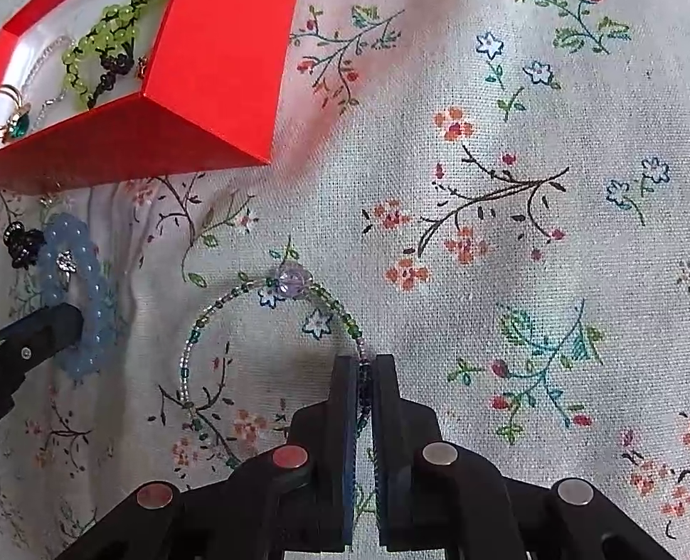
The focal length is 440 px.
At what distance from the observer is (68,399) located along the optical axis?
171 millimetres

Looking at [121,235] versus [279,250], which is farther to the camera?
[121,235]

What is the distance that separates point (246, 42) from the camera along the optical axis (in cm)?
12.2

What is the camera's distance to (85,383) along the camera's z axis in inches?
6.63

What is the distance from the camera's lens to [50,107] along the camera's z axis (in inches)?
5.98

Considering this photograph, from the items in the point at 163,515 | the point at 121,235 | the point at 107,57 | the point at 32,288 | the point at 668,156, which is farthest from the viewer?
the point at 32,288

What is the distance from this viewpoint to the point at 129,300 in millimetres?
157

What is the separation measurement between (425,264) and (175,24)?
3.75 inches

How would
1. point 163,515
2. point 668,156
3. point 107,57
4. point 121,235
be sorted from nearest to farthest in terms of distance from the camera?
point 163,515, point 668,156, point 107,57, point 121,235

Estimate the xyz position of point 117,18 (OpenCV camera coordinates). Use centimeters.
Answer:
(-8.4, -9.3, 12.2)

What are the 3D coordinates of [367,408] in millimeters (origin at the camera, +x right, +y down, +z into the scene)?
(6, 35, 117)

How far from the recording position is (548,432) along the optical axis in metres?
0.105

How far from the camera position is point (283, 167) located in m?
0.137

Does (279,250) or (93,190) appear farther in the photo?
(93,190)

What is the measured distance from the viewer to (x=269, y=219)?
0.440ft

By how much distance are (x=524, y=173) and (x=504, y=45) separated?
4.3cm

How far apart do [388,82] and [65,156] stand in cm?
12.2

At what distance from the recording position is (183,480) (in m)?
0.133

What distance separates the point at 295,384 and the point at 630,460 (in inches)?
3.97

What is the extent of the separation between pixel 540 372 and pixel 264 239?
3.56 inches

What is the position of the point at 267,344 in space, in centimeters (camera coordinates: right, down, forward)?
(-2.4, 2.0, 13.4)

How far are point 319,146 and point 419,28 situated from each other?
53 mm

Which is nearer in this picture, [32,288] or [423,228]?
[423,228]
